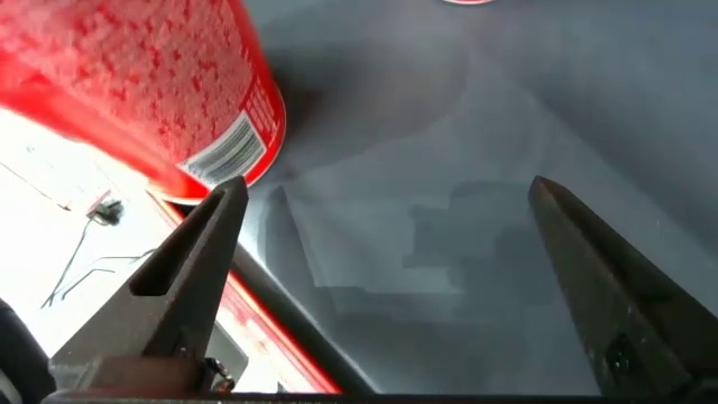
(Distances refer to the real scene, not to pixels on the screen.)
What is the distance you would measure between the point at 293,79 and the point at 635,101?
15.5 cm

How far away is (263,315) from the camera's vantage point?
141 mm

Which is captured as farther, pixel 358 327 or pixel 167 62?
pixel 358 327

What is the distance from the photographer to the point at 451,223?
14.7 cm

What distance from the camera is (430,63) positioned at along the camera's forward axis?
0.543 feet

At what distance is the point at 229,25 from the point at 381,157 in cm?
7.9

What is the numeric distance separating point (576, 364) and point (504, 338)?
0.093 feet

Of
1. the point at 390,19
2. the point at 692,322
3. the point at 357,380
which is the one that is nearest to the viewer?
the point at 692,322

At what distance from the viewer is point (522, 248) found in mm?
146

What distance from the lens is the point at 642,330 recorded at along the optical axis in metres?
0.072

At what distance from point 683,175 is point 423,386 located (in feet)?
0.472

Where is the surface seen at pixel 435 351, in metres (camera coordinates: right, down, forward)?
(0.029, 0.056, 0.135)

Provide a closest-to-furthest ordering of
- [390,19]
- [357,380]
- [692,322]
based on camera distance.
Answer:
[692,322] < [357,380] < [390,19]

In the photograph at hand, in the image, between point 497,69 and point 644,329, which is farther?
point 497,69

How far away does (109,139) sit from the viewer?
92 mm

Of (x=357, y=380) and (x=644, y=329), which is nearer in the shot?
(x=644, y=329)

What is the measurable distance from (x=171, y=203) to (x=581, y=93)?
0.182 metres

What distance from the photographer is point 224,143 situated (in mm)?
117

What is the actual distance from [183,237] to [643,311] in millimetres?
106

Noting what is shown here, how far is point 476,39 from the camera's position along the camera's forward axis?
0.553 feet

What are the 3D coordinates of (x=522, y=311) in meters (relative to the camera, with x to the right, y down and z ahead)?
(0.063, 0.042, 0.140)

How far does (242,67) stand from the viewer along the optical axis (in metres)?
0.105

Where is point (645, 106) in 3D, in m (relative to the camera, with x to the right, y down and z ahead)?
(0.130, -0.043, 0.166)
